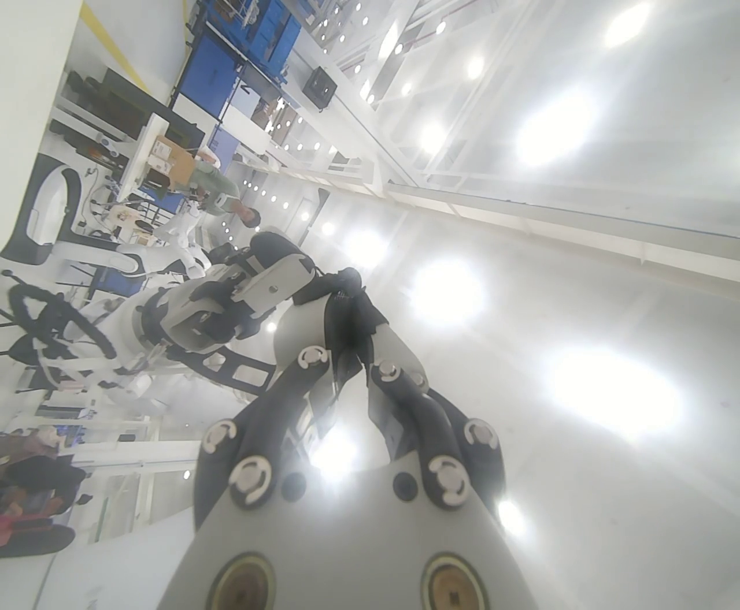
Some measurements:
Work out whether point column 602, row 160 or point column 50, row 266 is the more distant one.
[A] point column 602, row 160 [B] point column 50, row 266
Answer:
A
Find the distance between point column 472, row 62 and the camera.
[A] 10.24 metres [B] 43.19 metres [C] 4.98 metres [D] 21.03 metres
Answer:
C
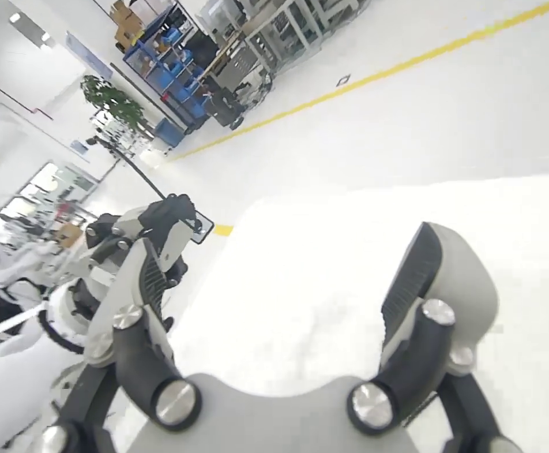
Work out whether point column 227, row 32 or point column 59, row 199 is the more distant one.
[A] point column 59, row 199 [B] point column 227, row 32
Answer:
A
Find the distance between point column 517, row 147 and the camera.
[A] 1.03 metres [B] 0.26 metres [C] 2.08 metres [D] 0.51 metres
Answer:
A
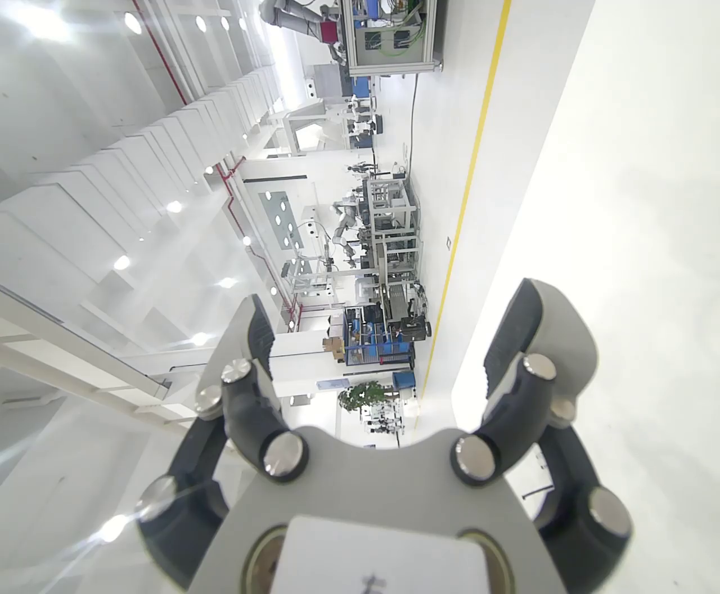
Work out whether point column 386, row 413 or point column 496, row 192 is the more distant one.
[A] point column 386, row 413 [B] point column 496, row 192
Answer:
A
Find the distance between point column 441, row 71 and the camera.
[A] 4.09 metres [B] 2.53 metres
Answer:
B
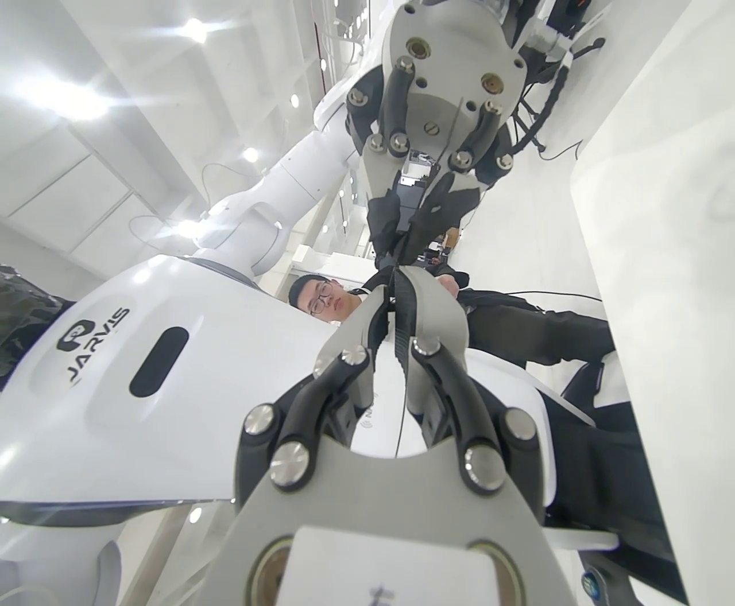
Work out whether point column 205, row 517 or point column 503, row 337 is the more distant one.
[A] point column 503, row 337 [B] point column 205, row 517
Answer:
B
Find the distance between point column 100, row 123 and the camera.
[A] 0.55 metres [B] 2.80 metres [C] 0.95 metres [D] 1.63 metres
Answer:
B
